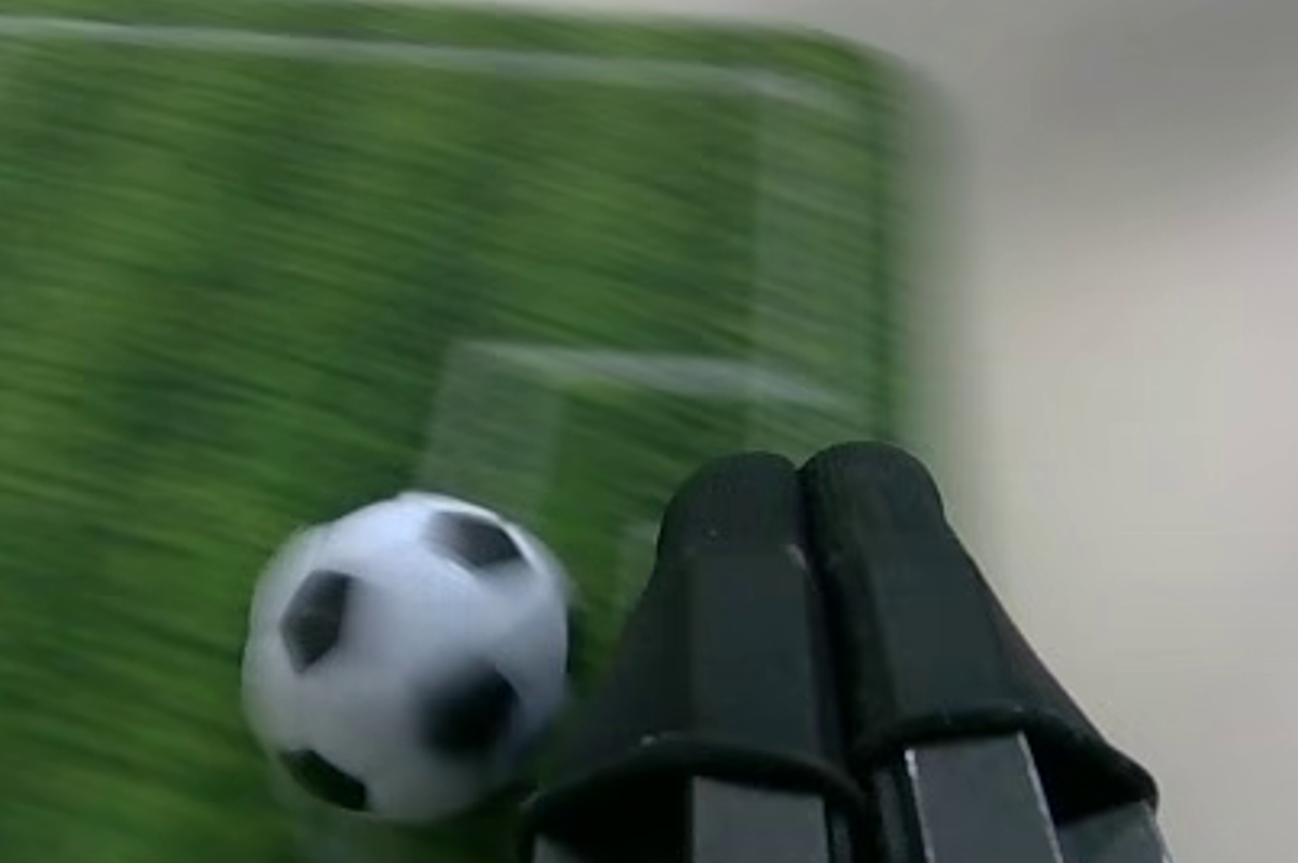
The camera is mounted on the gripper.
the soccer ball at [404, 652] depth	0.087 m.
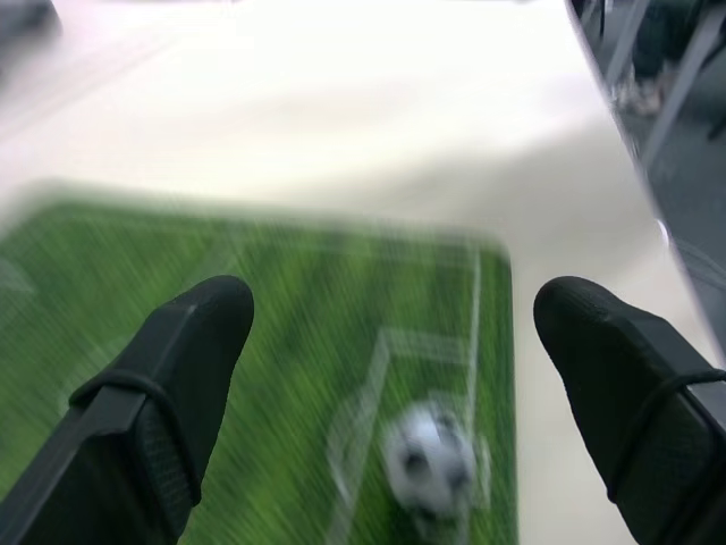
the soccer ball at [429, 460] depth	0.125 m.
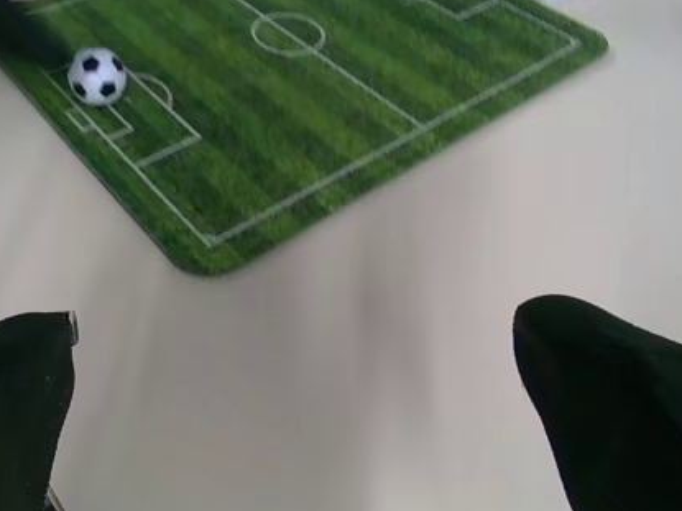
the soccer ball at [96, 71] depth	0.263 m.
